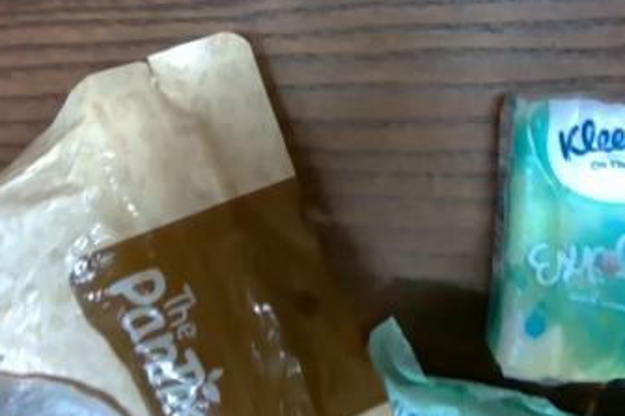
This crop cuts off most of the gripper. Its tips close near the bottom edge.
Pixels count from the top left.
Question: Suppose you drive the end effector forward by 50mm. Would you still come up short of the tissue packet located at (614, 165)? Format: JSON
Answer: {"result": true}

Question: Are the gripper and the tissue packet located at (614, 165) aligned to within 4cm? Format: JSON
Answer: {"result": false}

